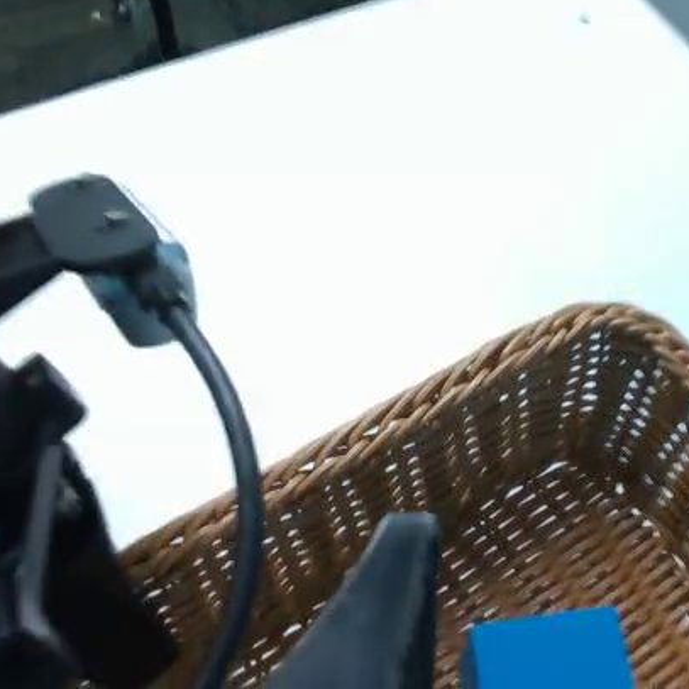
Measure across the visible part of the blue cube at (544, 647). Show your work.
Physical size ≈ 4.9 cm
Opposite edges: (468, 647), (625, 647)
Size in pixels = 625 − 468 = 157 px
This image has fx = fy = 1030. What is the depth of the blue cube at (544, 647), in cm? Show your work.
Depth = focal length × physical size / size in pixels = 1030 × 4.9 / 157 = 32.1 cm
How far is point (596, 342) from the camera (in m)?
0.465
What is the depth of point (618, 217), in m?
0.665
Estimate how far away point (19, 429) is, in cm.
26.7
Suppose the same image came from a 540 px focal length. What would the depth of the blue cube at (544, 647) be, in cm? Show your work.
Depth = focal length × physical size / size in pixels = 540 × 4.9 / 157 = 16.9 cm
